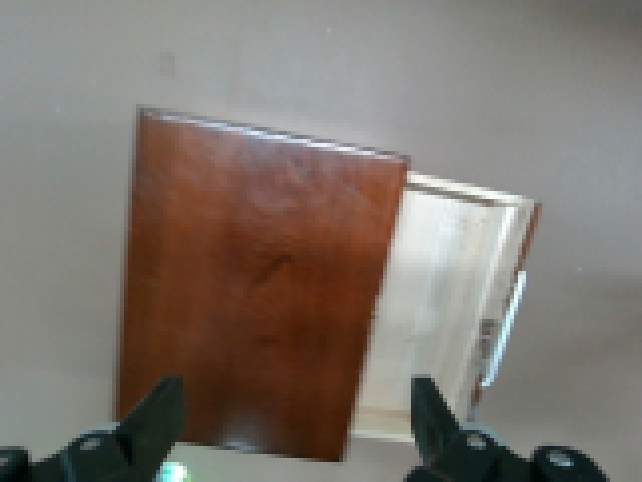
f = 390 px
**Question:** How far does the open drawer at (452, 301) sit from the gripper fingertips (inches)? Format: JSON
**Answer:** {"answer_in": 14.7}

